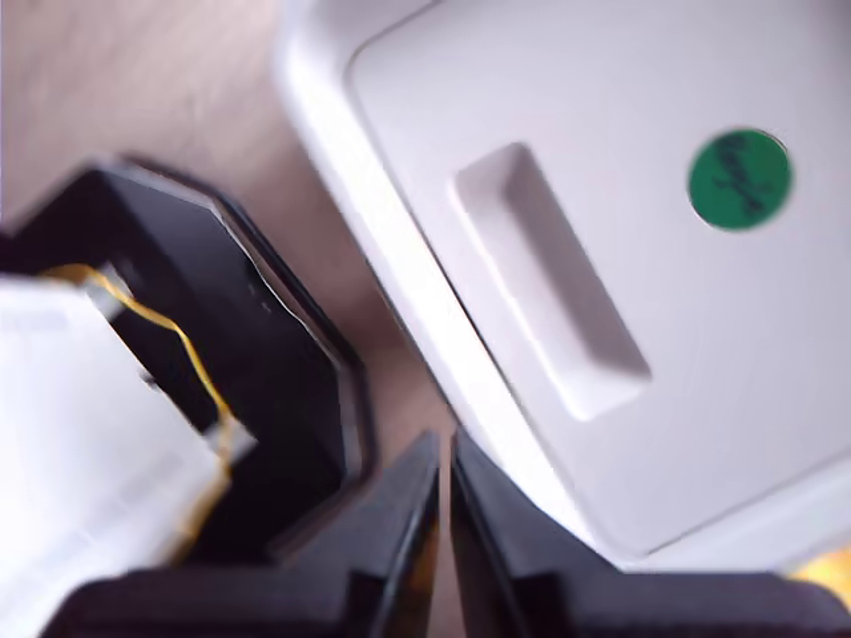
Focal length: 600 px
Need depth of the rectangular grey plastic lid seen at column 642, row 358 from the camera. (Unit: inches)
Approximately 9 in
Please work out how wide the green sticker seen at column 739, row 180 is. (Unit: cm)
Approximately 3 cm
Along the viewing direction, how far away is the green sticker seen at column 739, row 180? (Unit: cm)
Approximately 21 cm
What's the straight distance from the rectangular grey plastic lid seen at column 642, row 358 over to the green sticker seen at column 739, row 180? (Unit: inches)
Approximately 3 in
